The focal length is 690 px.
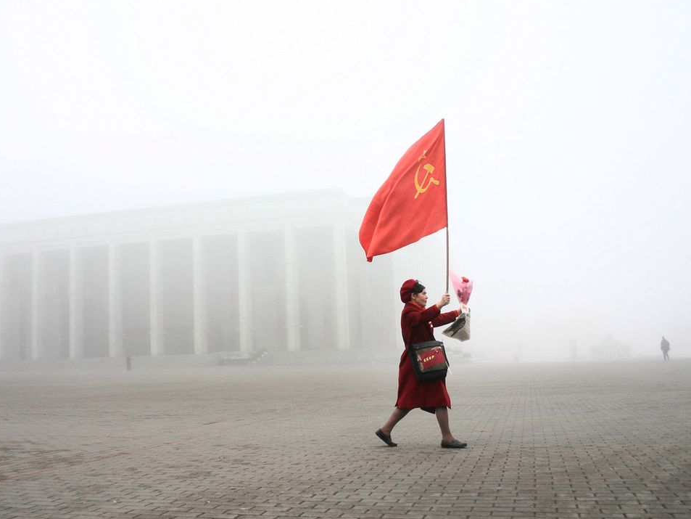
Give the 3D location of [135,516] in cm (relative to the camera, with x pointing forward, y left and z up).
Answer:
(446, 139, -169)

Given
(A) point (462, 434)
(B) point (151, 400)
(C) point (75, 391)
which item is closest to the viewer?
(A) point (462, 434)

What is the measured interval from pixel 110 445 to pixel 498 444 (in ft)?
14.8

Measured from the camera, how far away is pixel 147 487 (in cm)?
546

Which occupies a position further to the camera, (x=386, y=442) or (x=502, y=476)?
(x=386, y=442)

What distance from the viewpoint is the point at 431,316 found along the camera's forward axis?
7021 mm

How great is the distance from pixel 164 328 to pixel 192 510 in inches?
2917

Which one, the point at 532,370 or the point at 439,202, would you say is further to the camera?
the point at 532,370

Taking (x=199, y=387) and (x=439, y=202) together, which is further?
(x=199, y=387)

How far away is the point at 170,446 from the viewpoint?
7888 millimetres

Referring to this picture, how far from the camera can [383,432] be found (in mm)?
7355

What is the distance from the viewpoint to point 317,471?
5982 mm

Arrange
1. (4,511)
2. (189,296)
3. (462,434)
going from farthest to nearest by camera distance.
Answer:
(189,296)
(462,434)
(4,511)

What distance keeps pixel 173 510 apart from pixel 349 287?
6596cm

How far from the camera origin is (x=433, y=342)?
712 cm

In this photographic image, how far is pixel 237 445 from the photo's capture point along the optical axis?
25.9ft

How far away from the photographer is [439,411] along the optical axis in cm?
711

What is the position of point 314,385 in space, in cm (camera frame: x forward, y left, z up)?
(2132, 97, -389)

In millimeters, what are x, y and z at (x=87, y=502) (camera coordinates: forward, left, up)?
(4942, 1891, -1781)

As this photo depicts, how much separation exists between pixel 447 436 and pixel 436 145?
3203 mm

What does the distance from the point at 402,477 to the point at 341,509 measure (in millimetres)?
1163

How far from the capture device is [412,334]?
721 cm

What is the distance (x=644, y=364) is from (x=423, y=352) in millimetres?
29397
